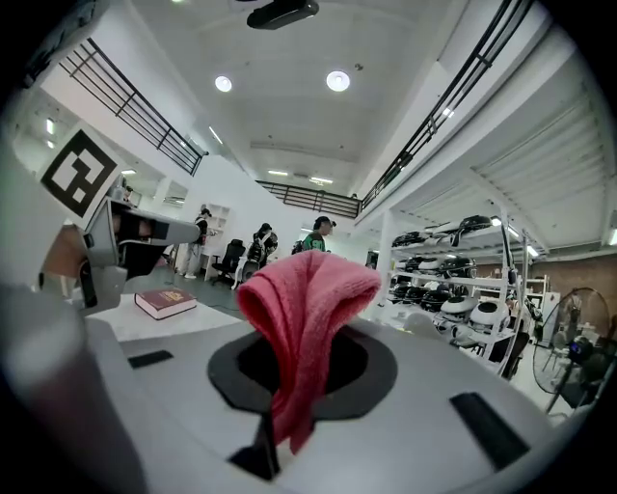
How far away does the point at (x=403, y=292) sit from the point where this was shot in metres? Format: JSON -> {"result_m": 1.99}
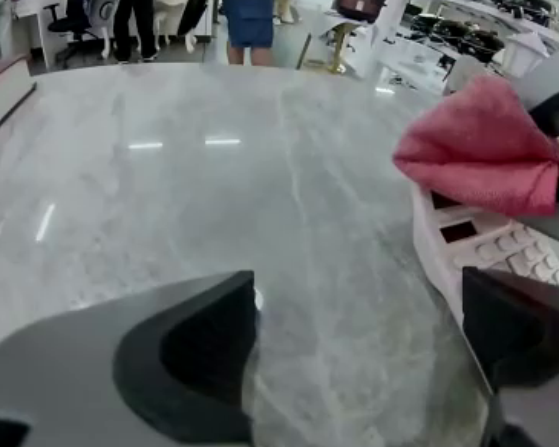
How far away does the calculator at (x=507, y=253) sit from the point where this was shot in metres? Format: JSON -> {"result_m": 0.10}
